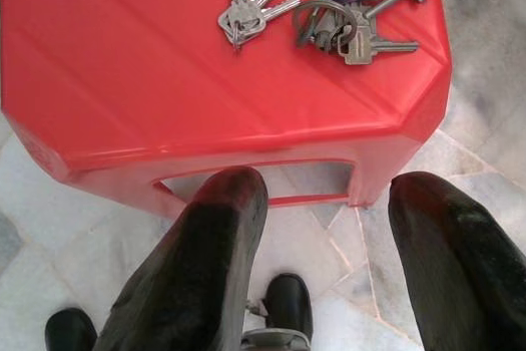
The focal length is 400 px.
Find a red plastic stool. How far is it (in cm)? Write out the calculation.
Position in the image: (120, 50)
Opposite edges: (2, 68), (450, 68)
Size in the image = 450 - 2 = 448 px
True size ≈ 25.8 cm
Depth = focal length * true size / size in the image = 400 * 25.8 / 448 = 23.0 cm
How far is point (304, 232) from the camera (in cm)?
64.6
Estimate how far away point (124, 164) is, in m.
0.223
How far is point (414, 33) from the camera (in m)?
0.233
